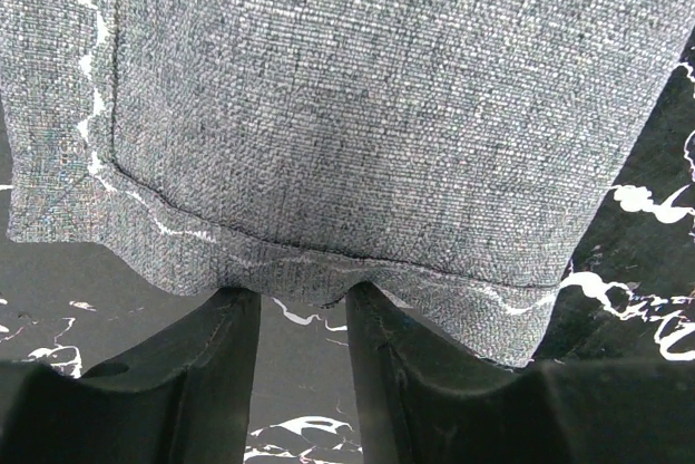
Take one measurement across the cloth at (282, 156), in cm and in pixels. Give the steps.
Real size ≈ 14.6 cm
Endpoints: (13, 156), (625, 156)
Size in pixels = 625 - 13 = 612 px
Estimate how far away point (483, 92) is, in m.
0.092
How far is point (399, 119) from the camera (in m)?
0.092
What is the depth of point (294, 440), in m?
0.196
